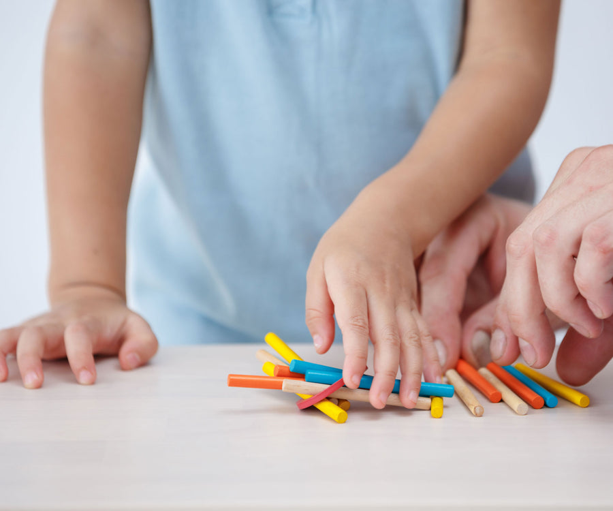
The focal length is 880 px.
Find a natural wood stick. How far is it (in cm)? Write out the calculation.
Position in the image: (348, 393)
Opposite edges: (283, 385), (430, 405)
Size in the image = √((430 − 283)² + (405 − 385)²) = 148 px
Actual size ≈ 7.9 cm
Depth = focal length × actual size ÷ size in the image = 880 × 7.9 ÷ 148 = 47.0 cm
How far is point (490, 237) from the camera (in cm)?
63.3
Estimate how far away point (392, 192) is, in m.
0.569
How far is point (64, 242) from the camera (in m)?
0.661
